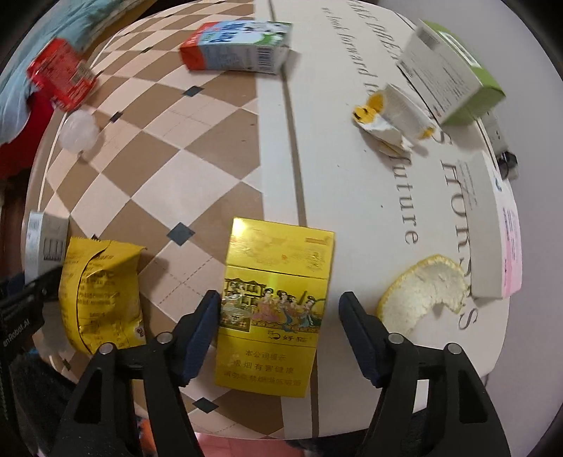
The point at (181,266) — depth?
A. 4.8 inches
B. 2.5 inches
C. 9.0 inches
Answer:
A
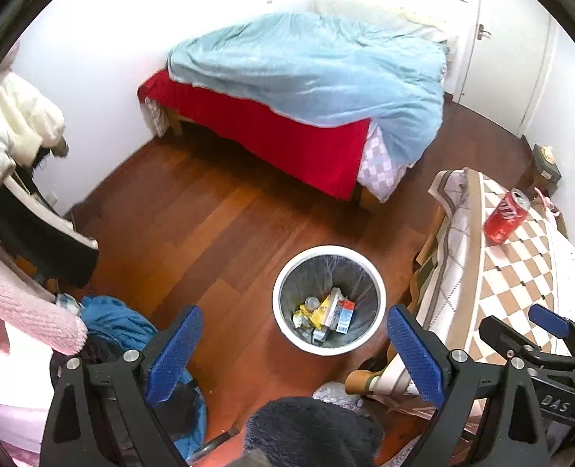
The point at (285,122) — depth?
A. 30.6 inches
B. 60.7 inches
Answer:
A
